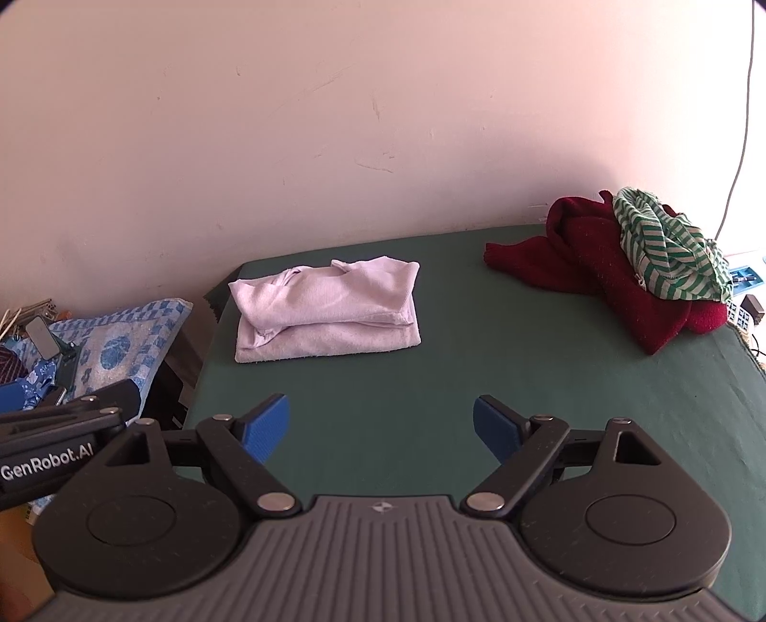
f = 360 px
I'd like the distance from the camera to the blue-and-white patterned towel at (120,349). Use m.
About 0.504m
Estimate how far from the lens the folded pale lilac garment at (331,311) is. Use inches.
About 17.2in
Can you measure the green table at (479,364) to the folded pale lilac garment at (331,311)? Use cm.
About 18.9cm
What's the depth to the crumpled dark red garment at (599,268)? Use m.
About 0.410m
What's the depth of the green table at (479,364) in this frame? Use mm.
About 397mm
